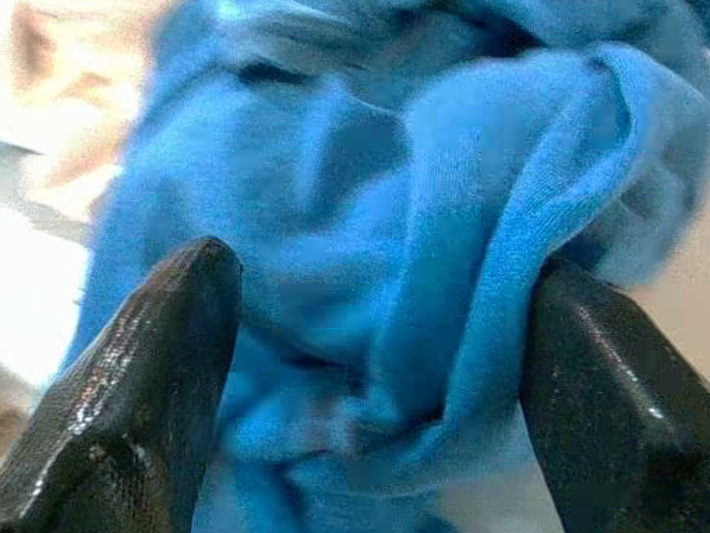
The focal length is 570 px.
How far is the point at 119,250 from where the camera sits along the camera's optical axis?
0.13 m

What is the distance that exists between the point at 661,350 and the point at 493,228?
0.097 ft

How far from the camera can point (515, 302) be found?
0.292 feet

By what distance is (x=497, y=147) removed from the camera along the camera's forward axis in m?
0.09

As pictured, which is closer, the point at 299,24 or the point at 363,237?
the point at 363,237

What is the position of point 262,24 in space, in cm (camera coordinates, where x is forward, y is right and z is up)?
(14.6, -2.4, 6.3)

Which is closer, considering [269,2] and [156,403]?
[156,403]

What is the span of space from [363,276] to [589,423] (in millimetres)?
42

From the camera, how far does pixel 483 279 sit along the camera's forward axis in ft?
0.29

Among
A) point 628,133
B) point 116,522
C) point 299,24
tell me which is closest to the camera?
point 116,522

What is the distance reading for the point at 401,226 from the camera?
9.9 centimetres

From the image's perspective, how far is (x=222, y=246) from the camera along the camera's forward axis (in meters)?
0.10

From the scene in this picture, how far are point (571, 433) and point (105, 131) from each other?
0.18 meters

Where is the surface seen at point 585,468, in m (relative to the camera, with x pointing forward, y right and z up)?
(0.075, 0.029, -0.026)

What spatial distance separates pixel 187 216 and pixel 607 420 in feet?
0.29

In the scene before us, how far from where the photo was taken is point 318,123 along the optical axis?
0.12 m

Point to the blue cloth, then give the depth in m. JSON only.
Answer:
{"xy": [437, 193], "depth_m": 0.090}

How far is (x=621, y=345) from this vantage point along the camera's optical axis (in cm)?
7.2
